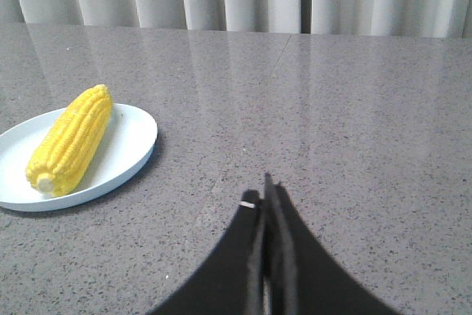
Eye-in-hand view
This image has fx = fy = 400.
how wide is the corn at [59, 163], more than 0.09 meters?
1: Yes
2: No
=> 2
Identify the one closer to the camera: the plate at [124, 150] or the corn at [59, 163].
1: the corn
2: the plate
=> 1
